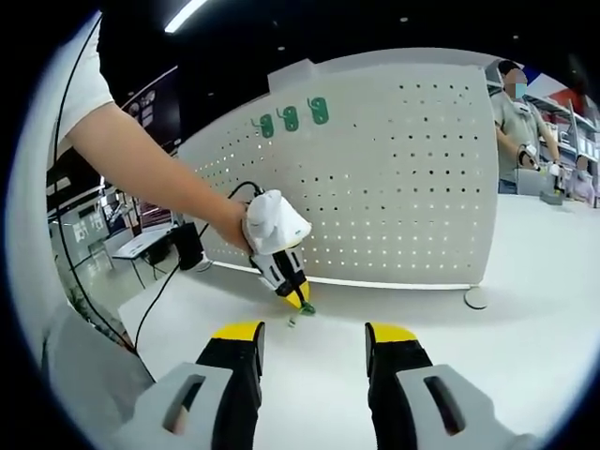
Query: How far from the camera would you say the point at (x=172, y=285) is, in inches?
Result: Its depth is about 18.4 inches.
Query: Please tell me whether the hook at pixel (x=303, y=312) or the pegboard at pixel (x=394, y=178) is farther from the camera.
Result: Farther: the hook
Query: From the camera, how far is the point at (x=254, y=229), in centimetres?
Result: I'd say 22.8 centimetres.
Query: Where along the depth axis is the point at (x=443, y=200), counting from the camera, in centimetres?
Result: 24.3 centimetres.
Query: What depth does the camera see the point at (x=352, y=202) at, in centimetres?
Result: The depth is 30.8 centimetres.
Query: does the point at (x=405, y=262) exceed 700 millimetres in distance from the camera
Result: nope
